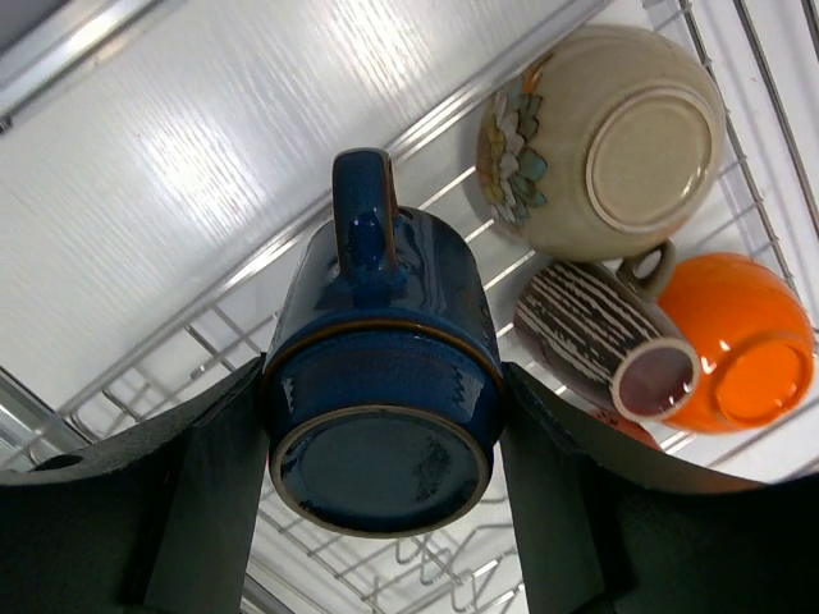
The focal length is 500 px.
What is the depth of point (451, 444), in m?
0.109
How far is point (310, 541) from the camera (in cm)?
37.2
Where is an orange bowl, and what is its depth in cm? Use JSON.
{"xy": [746, 325], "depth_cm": 26.4}
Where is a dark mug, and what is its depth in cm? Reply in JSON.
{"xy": [381, 384], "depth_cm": 10.2}
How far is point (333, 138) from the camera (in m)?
0.268
